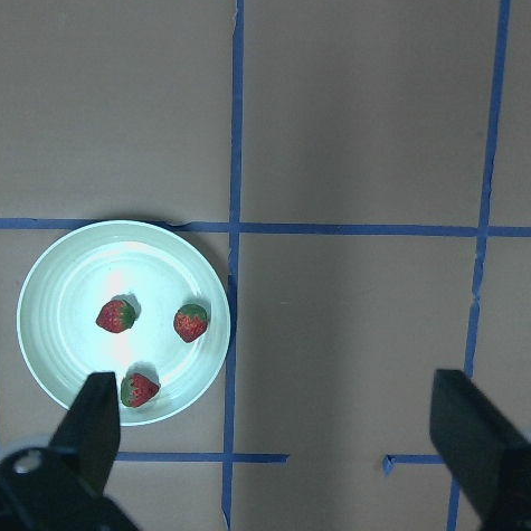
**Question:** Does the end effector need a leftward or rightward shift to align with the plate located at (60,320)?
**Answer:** To bring the tool in line with the plate located at (60,320), nudge it left.

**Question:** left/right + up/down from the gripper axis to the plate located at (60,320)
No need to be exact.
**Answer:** To center the plate located at (60,320) on the tool axis, the gripper moves 19 centimetres left and 9 centimetres down.

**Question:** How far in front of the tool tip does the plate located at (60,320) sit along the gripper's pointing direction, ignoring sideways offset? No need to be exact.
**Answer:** For the fingertips to be even with the plate located at (60,320), the arm must advance 33 centimetres.

